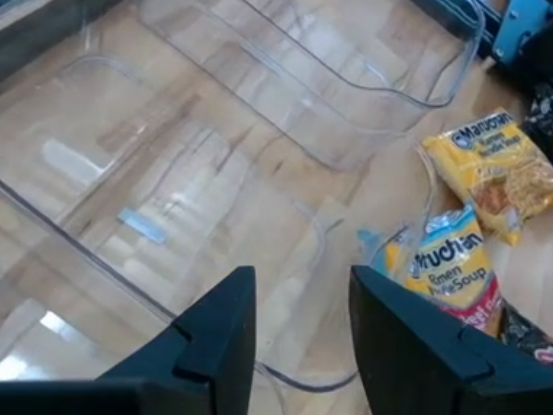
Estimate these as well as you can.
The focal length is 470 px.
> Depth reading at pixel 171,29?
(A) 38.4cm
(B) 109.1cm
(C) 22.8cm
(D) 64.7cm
(A)
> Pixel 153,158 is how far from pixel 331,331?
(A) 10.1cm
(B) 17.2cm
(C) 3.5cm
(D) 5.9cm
(B)
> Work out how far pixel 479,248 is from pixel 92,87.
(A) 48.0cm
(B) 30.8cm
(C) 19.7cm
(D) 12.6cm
(B)
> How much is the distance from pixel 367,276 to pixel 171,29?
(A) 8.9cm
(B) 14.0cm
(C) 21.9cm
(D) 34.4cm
(D)
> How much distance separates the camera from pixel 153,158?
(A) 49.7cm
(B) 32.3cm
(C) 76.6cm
(B)
